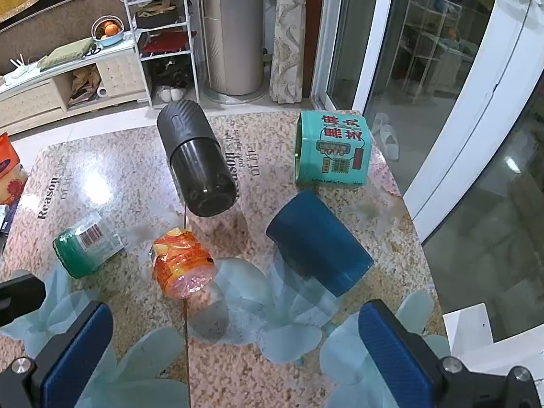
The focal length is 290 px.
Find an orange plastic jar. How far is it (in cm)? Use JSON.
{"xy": [182, 263], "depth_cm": 28.8}
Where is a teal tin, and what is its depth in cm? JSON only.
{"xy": [333, 156], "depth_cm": 33.9}
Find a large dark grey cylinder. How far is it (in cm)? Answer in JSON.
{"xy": [197, 162], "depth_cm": 35.7}
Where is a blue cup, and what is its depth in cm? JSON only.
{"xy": [318, 249], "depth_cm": 29.7}
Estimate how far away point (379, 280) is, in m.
0.33
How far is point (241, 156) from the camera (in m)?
0.45
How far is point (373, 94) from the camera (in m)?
1.03
